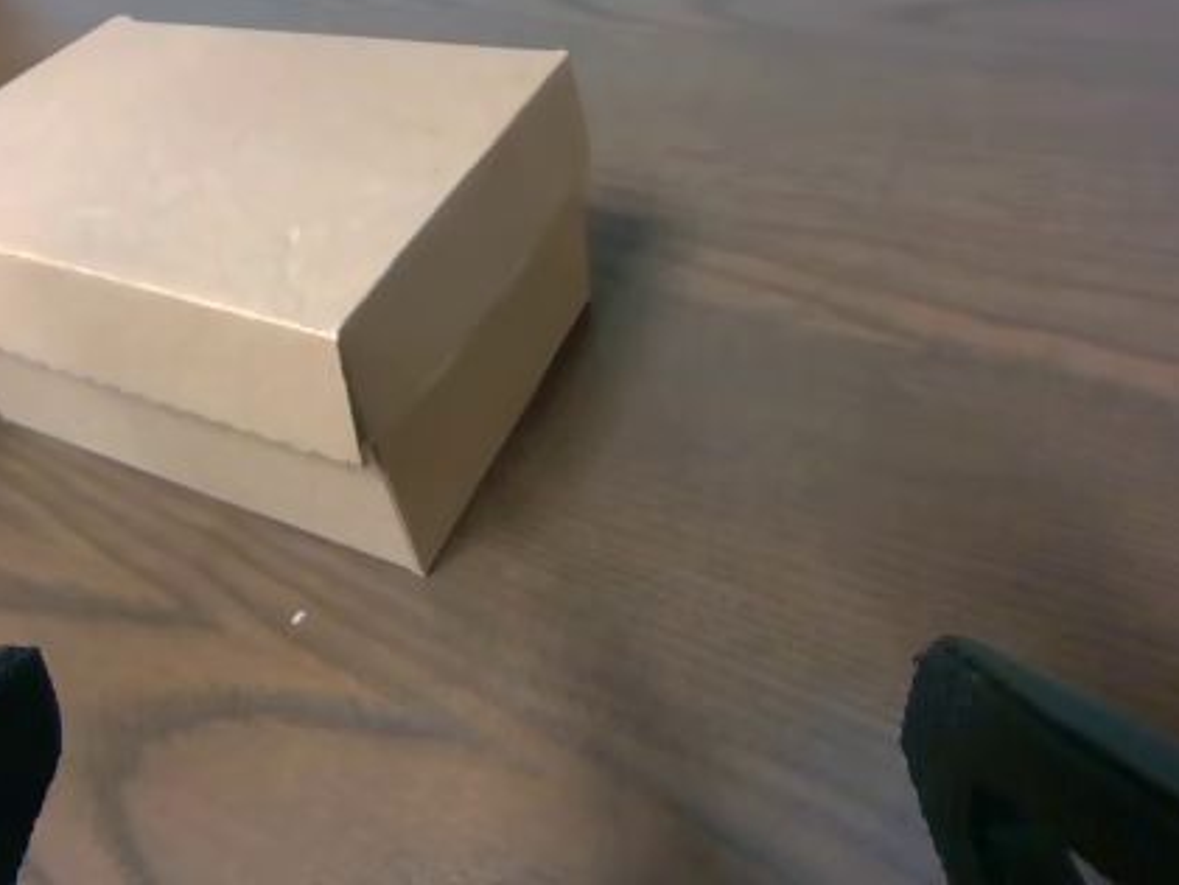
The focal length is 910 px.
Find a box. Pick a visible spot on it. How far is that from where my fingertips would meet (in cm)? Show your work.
Where the fingertips would meet: at (468, 710), depth ≈ 9.5 cm
Box: at (228, 242), depth ≈ 22.8 cm
Ahead = object depth − fingertip depth = 22.8 − 9.5 = 13.3 cm
Right of the fingertips ≈ -6.1 cm
Down from the fingertips ≈ -6.9 cm
Straight-line distance = √(ahead² + right² + down²) = √(13.3² + (-6.1)² + (-6.9)²) = 16.2 cm
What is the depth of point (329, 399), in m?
0.210
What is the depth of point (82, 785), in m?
0.242
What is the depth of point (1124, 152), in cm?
35.4
